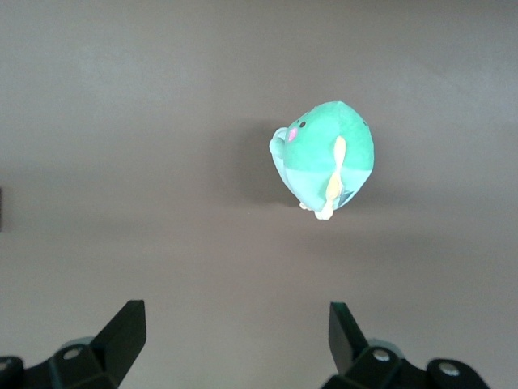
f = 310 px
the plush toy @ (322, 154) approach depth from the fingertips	174 mm
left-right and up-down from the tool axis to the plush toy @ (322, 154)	right by 77 mm, up by 83 mm
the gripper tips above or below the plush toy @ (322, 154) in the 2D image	below
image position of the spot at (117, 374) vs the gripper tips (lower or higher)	lower
